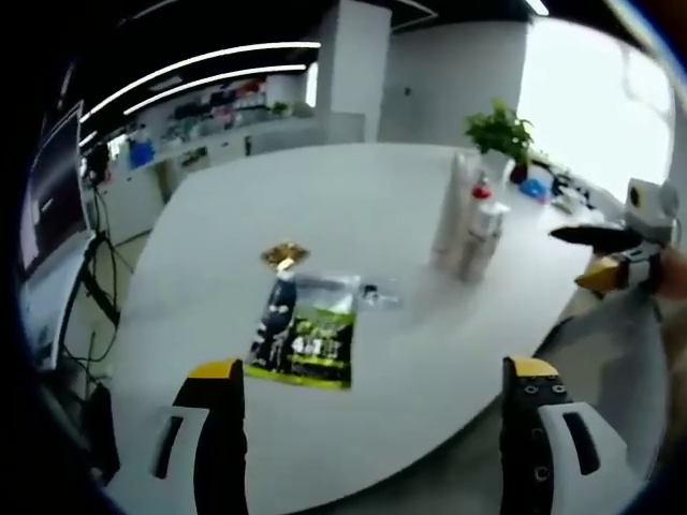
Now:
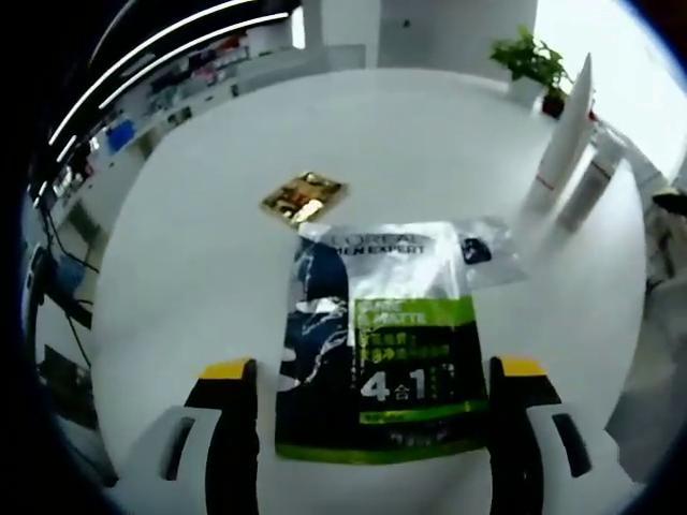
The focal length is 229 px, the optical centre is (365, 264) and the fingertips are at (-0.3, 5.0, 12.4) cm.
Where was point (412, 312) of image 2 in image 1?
[324, 317]
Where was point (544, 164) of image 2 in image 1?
[436, 236]
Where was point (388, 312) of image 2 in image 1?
[311, 314]
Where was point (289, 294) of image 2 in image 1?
[266, 302]
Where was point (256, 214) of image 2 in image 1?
[255, 262]
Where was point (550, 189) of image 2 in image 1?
[441, 254]
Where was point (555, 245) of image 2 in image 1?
[440, 290]
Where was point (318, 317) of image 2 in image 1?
[279, 312]
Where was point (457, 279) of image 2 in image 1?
[352, 304]
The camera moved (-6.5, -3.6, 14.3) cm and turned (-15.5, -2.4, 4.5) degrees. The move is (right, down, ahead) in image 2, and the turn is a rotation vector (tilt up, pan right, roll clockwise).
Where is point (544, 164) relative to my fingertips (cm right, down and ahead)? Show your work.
Match in image 1: (436, 236)
Lens distortion: too large to triangulate
Depth ~ 15.5 cm
Right of the camera ~ 17.4 cm
Down from the camera ~ -9.7 cm
From the fingertips = (right, down, depth) - fingertips = (17.4, -9.7, 15.5) - (-0.3, 5.0, 12.4) = (17.7, -14.7, 3.1) cm
If I closed now, would that point be between the fingertips? no
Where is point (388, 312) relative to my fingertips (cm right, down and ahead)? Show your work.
Match in image 1: (311, 314)
Lens distortion: too large to triangulate
Depth ~ 13.0 cm
Right of the camera = (x - centre x) * depth / focal length = (388 - 365) * 13.0 / 229 = 1.3 cm
Down from the camera = (y - centre y) * depth / focal length = (312 - 264) * 13.0 / 229 = 2.7 cm
From the fingertips = (right, down, depth) - fingertips = (1.3, 2.7, 13.0) - (-0.3, 5.0, 12.4) = (1.6, -2.3, 0.6) cm
If I closed now, would that point be between the fingertips? no
